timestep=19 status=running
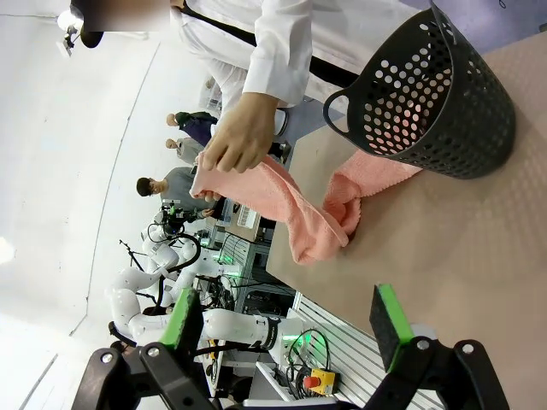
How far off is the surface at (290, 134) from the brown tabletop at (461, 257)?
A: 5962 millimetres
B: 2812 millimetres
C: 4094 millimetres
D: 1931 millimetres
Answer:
C
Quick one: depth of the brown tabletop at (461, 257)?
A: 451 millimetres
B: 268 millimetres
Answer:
A
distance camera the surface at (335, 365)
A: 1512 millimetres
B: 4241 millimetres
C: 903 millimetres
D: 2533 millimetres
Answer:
C
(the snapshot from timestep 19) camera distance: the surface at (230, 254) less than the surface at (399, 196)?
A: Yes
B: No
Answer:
B
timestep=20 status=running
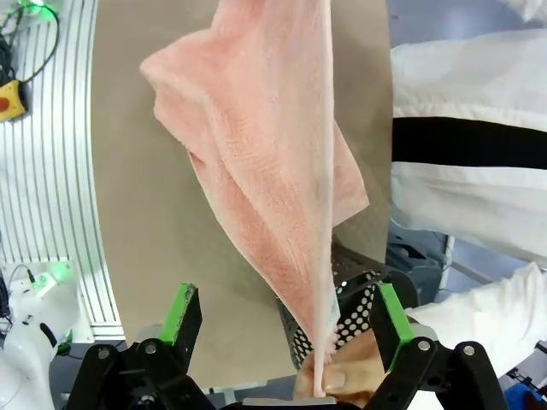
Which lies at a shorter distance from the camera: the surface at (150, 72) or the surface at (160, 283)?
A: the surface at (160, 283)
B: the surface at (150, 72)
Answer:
B
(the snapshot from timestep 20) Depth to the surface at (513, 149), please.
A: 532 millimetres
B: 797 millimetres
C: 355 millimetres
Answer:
C
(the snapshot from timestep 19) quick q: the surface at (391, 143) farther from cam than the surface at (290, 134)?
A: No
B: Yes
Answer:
A
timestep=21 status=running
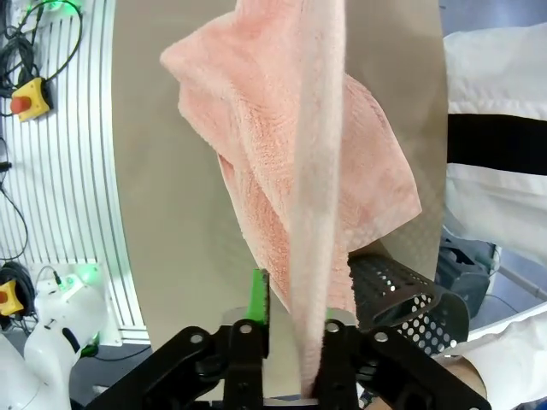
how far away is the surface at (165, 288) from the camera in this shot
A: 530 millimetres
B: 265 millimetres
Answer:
A
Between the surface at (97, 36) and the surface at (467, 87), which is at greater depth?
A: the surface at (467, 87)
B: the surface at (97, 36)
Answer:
B
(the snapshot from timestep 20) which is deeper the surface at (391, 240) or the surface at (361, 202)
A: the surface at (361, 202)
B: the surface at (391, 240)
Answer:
B
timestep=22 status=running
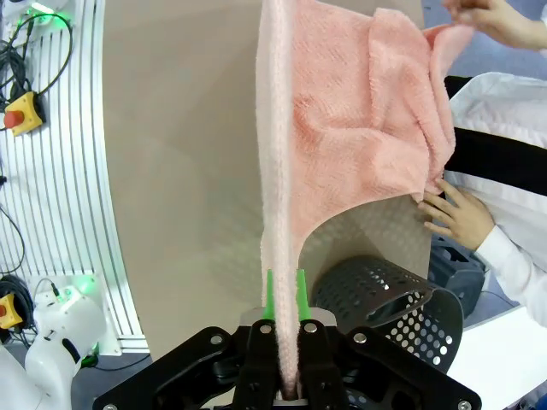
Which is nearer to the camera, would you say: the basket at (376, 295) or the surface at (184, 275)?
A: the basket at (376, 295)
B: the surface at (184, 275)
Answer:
A
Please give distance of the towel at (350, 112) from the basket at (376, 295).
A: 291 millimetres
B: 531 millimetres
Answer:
A
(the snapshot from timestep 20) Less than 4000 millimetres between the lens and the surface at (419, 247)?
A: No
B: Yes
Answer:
B
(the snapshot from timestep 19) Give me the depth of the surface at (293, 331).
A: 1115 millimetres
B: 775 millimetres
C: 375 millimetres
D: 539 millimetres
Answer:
A
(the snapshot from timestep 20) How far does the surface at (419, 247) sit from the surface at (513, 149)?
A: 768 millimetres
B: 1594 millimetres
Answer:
B
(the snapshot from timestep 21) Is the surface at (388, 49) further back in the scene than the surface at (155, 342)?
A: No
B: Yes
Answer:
A
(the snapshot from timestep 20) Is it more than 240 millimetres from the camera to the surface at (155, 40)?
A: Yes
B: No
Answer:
A
